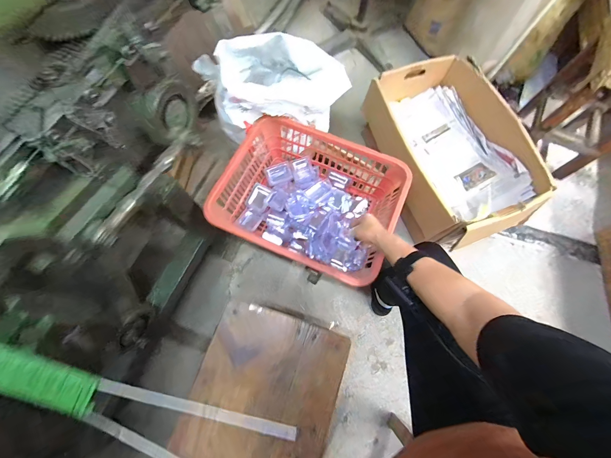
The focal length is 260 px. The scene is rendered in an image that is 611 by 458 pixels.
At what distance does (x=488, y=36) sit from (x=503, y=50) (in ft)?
0.290

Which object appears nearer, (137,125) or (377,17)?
(137,125)

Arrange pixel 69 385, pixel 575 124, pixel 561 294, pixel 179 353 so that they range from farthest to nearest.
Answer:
pixel 575 124, pixel 561 294, pixel 179 353, pixel 69 385

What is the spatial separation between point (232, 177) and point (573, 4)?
167.2cm

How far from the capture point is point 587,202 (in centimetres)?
116.5

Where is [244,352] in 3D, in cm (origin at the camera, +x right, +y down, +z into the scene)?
(-11.2, 22.8, 48.1)

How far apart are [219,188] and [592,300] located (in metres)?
1.437

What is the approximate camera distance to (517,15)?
100.0 cm

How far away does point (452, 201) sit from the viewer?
936 millimetres

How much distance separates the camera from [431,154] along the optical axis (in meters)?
1.077

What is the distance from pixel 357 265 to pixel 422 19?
4.708ft

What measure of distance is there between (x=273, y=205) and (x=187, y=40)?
903 mm

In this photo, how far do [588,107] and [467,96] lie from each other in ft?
1.982

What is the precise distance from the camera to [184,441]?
0.444m

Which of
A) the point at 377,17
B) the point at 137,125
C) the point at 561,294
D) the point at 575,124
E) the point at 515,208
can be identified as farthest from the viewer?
the point at 377,17

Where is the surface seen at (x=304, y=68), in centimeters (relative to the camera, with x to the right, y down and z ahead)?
(-0.2, -50.5, 81.8)

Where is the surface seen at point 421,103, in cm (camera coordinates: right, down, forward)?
(48.7, -52.6, 108.9)

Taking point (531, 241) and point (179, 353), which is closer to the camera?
point (179, 353)

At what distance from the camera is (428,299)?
15.92 inches

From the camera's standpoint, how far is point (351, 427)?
0.838 metres

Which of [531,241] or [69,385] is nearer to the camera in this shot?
[69,385]

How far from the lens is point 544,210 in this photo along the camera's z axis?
1170 mm

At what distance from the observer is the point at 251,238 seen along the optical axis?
2.156 ft
